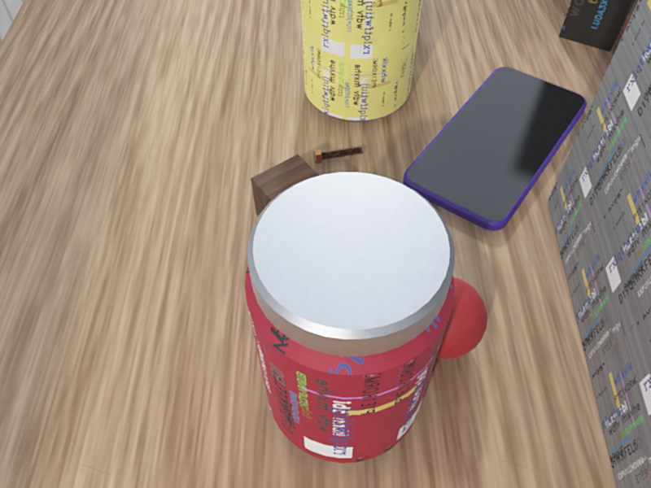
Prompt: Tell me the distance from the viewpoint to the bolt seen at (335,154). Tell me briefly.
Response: Depth: 0.368 metres.

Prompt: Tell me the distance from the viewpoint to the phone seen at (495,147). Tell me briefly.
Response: Depth: 0.366 metres.

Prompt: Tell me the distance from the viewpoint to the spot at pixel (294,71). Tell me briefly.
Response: Depth: 0.427 metres.

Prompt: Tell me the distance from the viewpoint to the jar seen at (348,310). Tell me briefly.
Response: Depth: 0.170 metres.

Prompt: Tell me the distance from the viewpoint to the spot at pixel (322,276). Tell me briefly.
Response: Depth: 0.177 metres.

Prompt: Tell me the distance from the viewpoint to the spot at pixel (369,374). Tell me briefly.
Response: Depth: 0.180 metres.

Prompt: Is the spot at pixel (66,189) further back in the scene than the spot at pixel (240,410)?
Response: yes

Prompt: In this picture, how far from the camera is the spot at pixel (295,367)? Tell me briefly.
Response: I'd estimate 0.186 metres.

